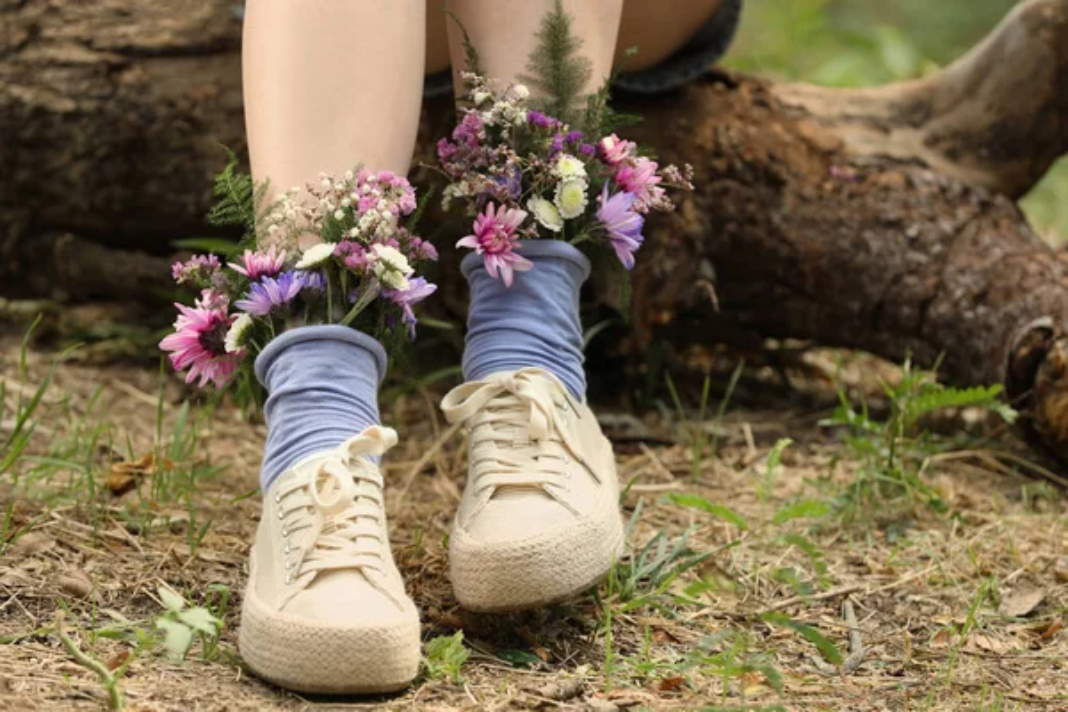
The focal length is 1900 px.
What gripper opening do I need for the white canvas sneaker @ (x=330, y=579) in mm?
Roughly 88 millimeters
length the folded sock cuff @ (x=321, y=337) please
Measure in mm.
Roughly 77 millimeters
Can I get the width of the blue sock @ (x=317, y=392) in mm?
Roughly 85 millimeters
